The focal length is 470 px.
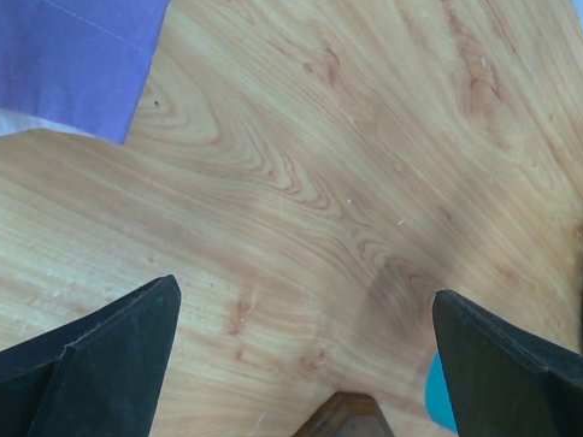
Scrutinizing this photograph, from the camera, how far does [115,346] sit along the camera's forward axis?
102 millimetres

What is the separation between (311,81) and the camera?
31.8 centimetres

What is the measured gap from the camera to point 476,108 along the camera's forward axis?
422 mm

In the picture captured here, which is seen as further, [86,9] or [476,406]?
[86,9]

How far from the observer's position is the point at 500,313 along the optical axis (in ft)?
1.73

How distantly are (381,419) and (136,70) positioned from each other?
1.167 feet

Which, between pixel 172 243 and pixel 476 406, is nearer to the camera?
pixel 476 406

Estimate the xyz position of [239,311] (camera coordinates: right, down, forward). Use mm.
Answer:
(-36, 64, 324)

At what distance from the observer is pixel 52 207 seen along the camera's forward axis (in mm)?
246

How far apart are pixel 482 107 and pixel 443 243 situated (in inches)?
5.09

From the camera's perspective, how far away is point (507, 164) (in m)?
0.47

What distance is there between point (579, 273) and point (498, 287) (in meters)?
0.20

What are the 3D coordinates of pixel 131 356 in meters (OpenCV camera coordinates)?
(-0.038, 0.033, 0.111)

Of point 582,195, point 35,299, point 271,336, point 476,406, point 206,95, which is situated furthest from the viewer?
point 582,195

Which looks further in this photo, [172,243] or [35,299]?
[172,243]

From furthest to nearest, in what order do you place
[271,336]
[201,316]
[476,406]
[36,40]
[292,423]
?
[292,423], [271,336], [201,316], [36,40], [476,406]

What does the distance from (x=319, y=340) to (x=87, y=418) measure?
11.70 inches

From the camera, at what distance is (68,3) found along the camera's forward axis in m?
0.20

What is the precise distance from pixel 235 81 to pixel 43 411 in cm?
24.1

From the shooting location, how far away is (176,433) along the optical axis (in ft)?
1.04

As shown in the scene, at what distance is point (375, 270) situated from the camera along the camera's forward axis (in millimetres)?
393

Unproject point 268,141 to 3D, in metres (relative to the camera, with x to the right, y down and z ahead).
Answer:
(-0.015, -0.050, 0.309)

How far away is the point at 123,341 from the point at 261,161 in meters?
0.21
